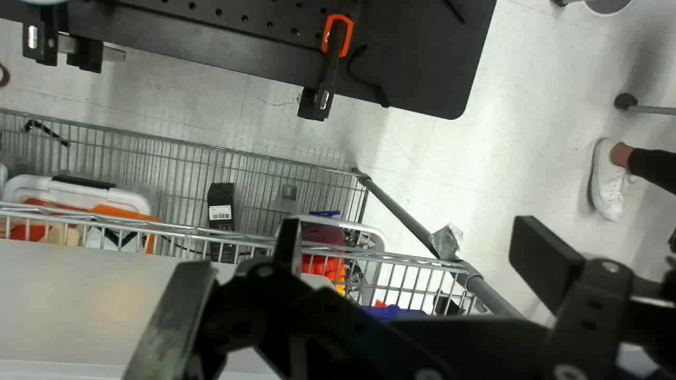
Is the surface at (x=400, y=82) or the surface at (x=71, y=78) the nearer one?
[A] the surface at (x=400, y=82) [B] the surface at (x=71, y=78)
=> A
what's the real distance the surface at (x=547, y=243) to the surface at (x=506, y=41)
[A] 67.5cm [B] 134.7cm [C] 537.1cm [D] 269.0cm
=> B
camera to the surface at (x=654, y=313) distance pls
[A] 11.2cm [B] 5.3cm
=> A
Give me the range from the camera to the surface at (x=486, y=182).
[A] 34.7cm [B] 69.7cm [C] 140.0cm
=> C
